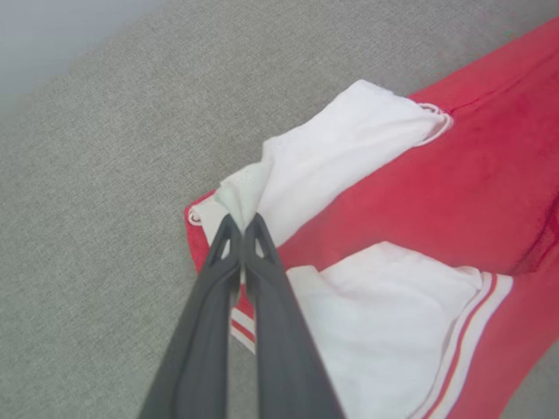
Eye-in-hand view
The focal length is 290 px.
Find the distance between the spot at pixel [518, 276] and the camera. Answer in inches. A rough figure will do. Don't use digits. Eight inches.
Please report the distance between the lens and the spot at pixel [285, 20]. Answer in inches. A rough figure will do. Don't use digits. Ten inches.
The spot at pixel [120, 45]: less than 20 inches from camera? Yes.
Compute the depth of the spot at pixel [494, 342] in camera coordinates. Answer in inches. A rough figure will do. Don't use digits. Seven inches.
